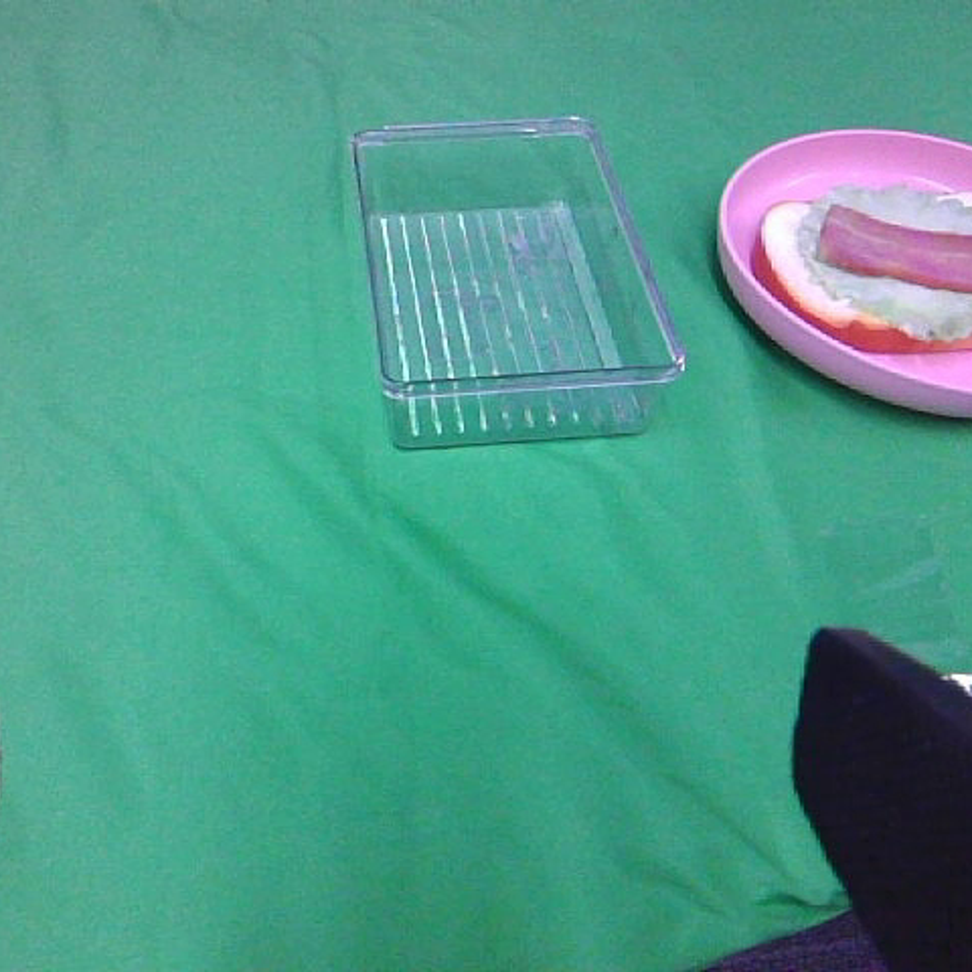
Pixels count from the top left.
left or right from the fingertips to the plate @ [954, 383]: right
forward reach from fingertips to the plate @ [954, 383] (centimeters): 32.9
